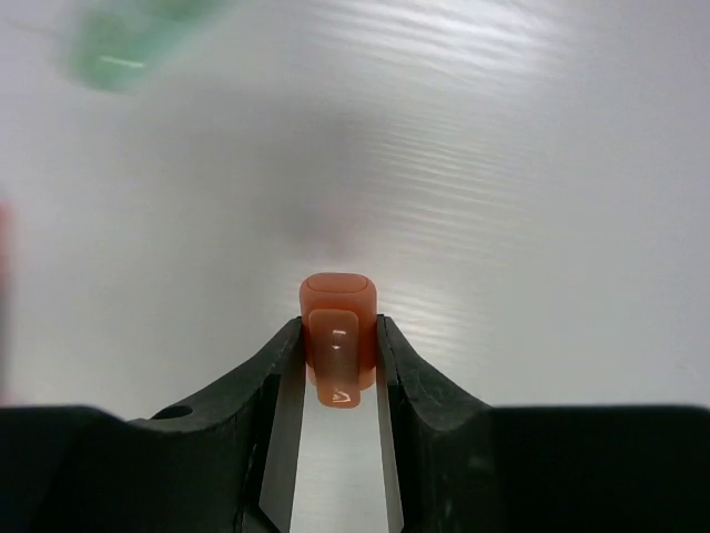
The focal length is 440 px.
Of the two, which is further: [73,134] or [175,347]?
[175,347]

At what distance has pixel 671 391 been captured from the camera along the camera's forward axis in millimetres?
210

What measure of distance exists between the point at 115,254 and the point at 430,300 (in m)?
0.136

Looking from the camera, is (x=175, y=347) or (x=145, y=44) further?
(x=175, y=347)

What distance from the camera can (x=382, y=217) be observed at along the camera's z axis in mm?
176

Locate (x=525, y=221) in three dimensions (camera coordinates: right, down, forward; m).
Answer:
(0.068, -0.019, 0.176)

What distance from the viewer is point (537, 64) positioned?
0.153 meters

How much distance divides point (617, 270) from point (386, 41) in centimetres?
13.2

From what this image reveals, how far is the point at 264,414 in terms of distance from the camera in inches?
3.14

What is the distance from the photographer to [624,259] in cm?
18.2

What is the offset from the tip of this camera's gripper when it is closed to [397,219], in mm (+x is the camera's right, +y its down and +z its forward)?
(21, -39, 27)

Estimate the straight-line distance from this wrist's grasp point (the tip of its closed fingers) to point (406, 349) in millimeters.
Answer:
43

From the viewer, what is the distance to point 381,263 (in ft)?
0.606

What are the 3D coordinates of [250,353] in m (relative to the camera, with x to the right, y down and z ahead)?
(-0.050, 0.039, 0.204)

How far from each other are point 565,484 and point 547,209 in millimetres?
161

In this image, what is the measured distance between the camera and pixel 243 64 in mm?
154

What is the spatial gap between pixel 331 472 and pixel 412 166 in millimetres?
166

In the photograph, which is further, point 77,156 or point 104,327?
point 104,327

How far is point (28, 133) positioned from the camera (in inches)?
6.49

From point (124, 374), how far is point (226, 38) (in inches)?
6.24

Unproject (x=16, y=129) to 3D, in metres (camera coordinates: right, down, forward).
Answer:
(-0.129, -0.053, 0.164)

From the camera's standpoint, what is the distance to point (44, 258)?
186mm

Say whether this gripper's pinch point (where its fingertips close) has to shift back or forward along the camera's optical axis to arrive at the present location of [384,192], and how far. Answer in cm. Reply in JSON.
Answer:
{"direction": "forward", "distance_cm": 2.3}

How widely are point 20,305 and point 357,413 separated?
0.163 meters

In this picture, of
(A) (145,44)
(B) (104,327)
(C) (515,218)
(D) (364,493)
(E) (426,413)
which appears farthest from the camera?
(D) (364,493)

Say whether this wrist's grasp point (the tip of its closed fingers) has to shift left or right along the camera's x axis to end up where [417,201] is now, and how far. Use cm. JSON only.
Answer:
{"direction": "right", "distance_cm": 2.9}

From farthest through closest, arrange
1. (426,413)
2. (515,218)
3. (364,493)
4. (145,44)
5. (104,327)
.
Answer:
1. (364,493)
2. (104,327)
3. (515,218)
4. (145,44)
5. (426,413)
